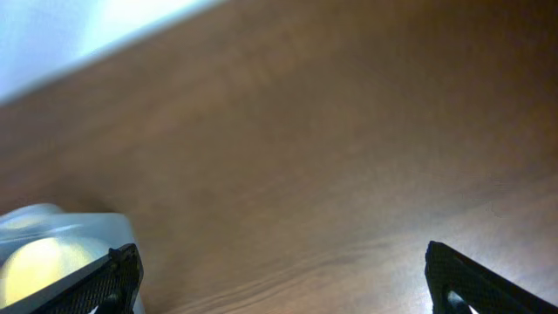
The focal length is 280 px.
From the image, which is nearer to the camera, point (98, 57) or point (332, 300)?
point (332, 300)

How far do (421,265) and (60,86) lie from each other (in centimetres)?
58.8

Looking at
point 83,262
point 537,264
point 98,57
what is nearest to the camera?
point 83,262

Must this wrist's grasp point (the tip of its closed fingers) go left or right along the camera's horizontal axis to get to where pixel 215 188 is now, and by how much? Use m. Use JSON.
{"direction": "left", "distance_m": 0.085}

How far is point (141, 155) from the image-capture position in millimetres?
415

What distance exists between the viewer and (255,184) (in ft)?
1.30

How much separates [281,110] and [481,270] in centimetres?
34.9

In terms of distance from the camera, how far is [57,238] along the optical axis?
339mm

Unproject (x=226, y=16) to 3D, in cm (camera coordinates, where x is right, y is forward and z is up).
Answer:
(-7.6, 42.7, 21.2)

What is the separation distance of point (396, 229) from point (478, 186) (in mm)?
122

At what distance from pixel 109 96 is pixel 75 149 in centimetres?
9.5

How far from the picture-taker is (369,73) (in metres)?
0.40

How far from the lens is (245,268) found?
1.261ft

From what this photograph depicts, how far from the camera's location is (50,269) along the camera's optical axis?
1.175 ft

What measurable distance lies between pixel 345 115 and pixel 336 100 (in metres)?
0.03

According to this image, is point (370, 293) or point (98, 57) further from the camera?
point (98, 57)

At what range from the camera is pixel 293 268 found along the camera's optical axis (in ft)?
1.24

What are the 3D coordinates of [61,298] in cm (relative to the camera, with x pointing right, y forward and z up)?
(-5.0, 6.6, -3.3)

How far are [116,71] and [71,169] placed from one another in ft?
0.53

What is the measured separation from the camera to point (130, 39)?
421 millimetres

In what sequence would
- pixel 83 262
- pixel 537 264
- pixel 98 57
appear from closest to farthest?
pixel 83 262 < pixel 537 264 < pixel 98 57

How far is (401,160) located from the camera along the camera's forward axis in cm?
38.3

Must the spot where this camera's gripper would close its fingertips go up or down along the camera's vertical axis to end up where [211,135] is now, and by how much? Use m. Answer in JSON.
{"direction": "up", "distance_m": 0.064}

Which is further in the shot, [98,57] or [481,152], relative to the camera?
[98,57]

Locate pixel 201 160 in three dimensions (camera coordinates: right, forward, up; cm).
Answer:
(-10.7, 40.7, -0.7)

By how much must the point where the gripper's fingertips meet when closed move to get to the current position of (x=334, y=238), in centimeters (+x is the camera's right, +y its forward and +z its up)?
(7.8, 28.4, -7.6)

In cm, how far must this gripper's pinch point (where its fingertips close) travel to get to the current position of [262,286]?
31.9
